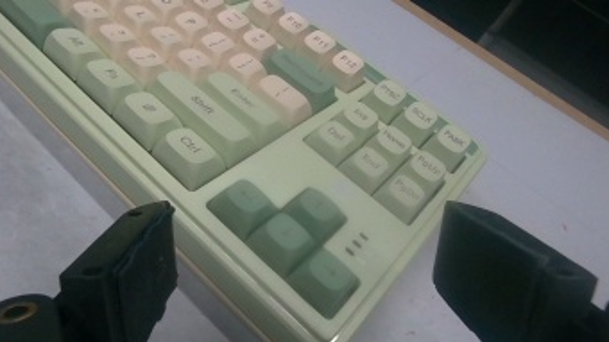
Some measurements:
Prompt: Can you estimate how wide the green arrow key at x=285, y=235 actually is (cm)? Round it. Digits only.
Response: 2

